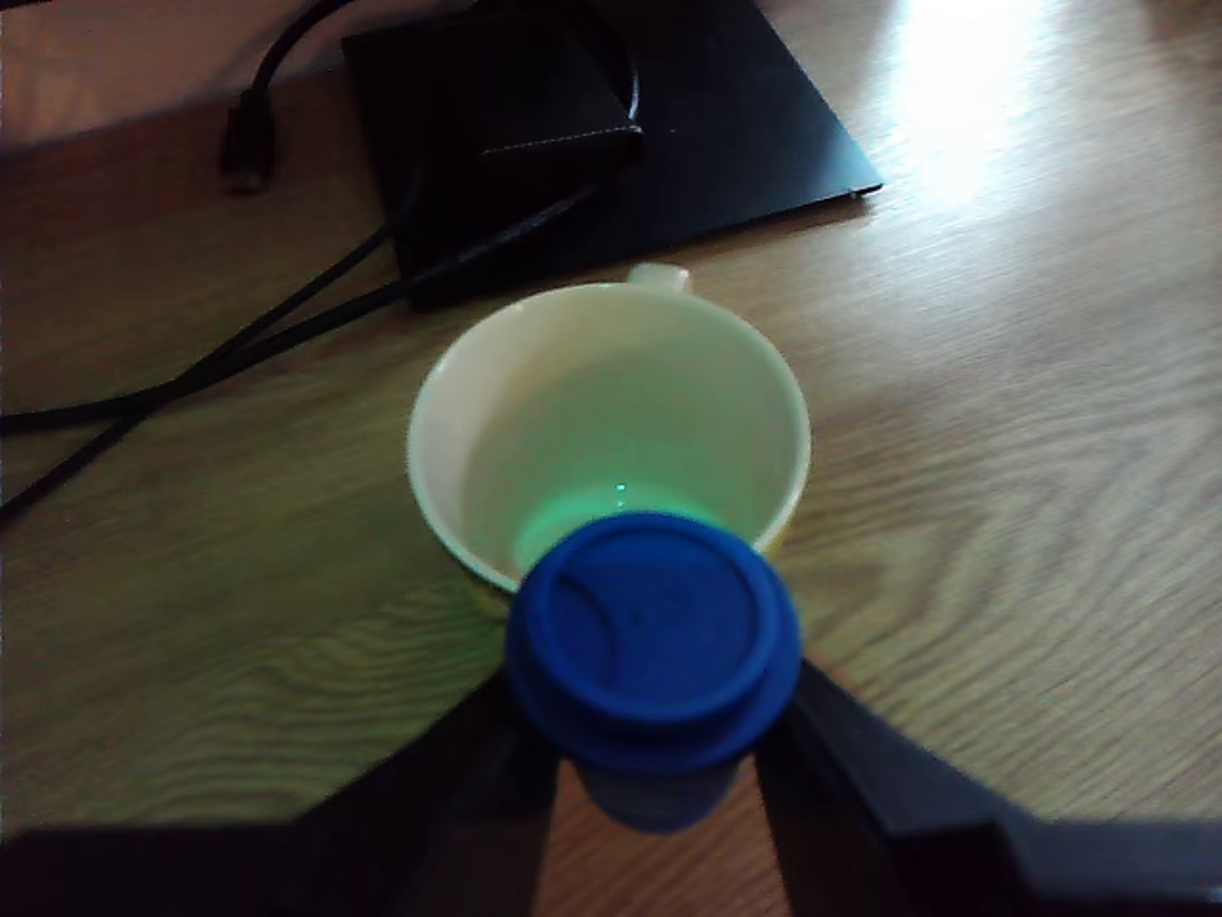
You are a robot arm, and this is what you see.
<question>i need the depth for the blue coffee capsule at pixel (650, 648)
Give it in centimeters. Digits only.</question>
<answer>9.1</answer>
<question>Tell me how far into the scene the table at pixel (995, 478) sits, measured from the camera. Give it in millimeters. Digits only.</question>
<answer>254</answer>
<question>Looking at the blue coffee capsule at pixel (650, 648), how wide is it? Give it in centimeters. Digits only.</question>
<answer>3.2</answer>
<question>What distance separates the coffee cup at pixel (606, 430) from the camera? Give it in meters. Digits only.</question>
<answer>0.224</answer>
